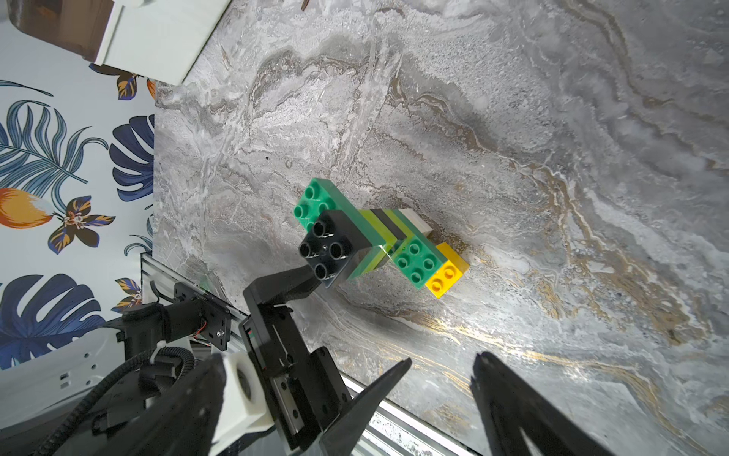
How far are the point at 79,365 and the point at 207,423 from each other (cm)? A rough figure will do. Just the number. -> 24
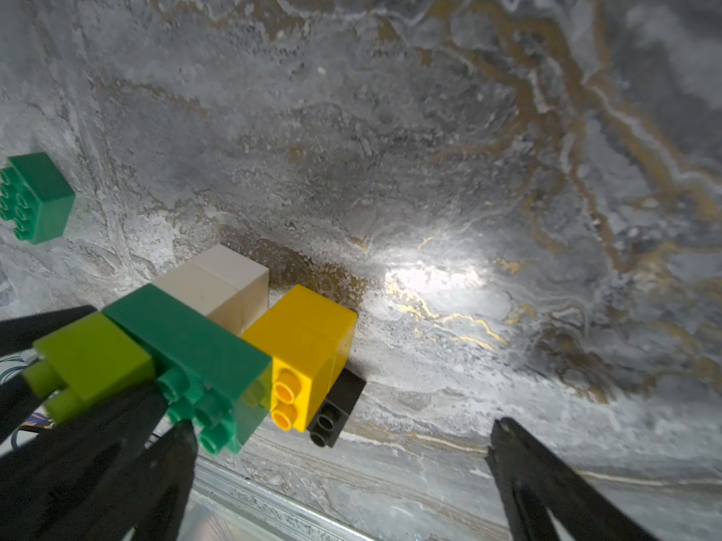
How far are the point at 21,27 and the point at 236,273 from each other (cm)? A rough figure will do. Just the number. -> 17
